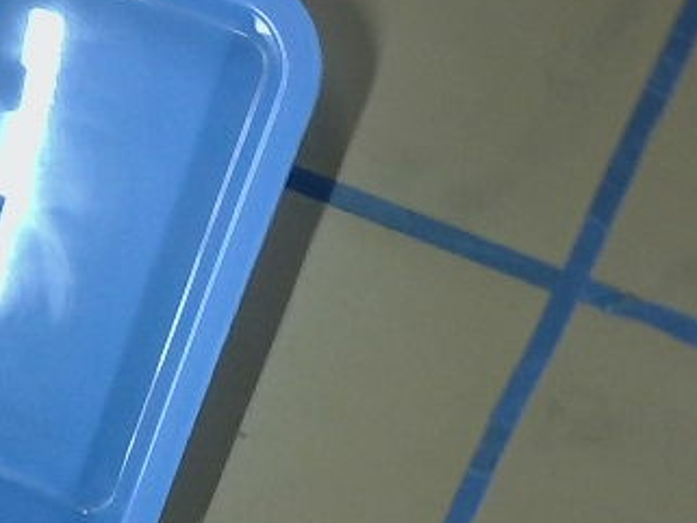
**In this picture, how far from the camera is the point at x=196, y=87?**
Its depth is about 39.2 centimeters.

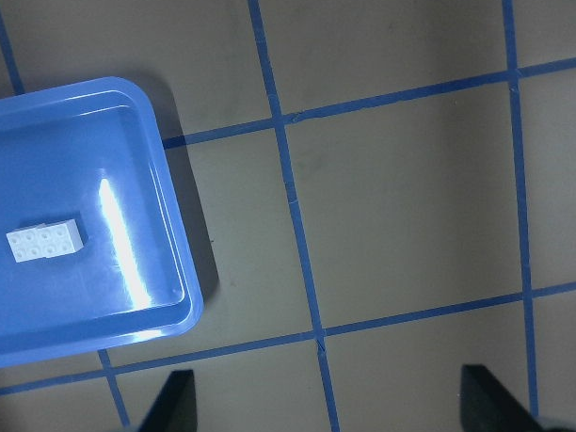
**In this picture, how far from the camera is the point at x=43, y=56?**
Its depth is about 42.8 centimeters.

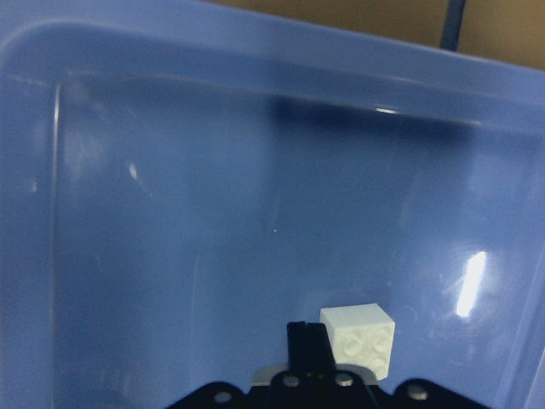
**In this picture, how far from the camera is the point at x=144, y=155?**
Its depth is about 16.2 centimeters.

